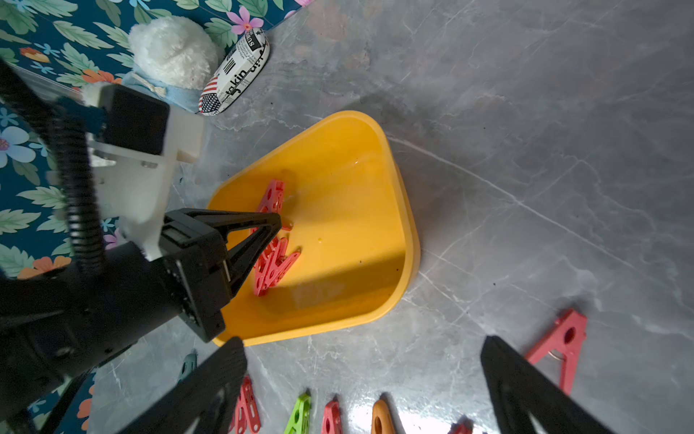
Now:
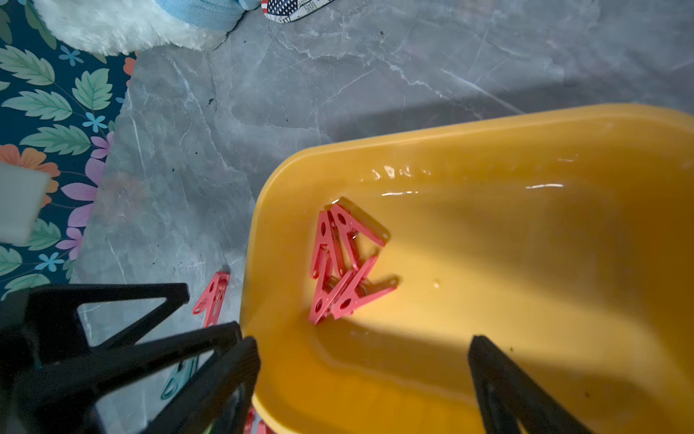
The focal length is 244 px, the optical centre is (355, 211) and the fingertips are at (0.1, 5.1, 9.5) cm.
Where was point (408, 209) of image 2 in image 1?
[300, 202]
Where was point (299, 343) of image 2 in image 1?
[249, 310]
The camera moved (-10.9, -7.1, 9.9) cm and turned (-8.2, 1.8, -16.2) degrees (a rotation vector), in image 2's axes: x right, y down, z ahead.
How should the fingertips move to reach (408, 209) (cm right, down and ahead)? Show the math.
Match in image 1: (300, 202)
Lens distortion: small
With the camera's turn undone = (300, 202) rotated by (8.2, -1.8, 16.2) degrees = (301, 150)
Disparity in x = 301 − 408 = -107 px
Pixels from centre = 301 − 355 = -54 px
Depth = (focal length × move right − pixels from centre × move ahead) ÷ disparity = (244 × (-10.9) − (-54) × 9.9) ÷ (-107) = (-2659.6 − (-534.6)) ÷ (-107) = -2125 ÷ (-107) = 19.9 cm
Right of the camera = (x − centre x) × depth ÷ focal length = (408 − 355) × 19.9 ÷ 244 = 4.3 cm
Down from the camera = (y − centre y) × depth ÷ focal length = (209 − 211) × 19.9 ÷ 244 = -0.2 cm
From the fingertips = (right, down, depth) − fingertips = (4.3, -0.2, 19.9) − (0.1, 5.1, 9.5) = (4.2, -5.3, 10.4) cm
Is that point where the fingertips would close? no
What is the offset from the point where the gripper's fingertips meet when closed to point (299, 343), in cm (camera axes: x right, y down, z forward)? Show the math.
Match in image 1: (249, 310)
Lens distortion: small
With the camera's turn undone = (249, 310) rotated by (8.2, -1.8, 16.2) degrees = (226, 240)
Disparity in y = 240 − 343 = -103 px
Pixels from centre = 240 − 211 = 29 px
Depth = (focal length × move down − pixels from centre × move ahead) ÷ disparity = (244 × (-7.1) − 29 × 9.9) ÷ (-103) = (-1732.4 − 287.1) ÷ (-103) = -2019.5 ÷ (-103) = 19.6 cm
Right of the camera ≈ -4.6 cm
Down from the camera ≈ 9.9 cm
From the fingertips = (right, down, depth) − fingertips = (-4.6, 9.9, 19.6) − (0.1, 5.1, 9.5) = (-4.7, 4.8, 10.1) cm
Is that point where the fingertips would close? no
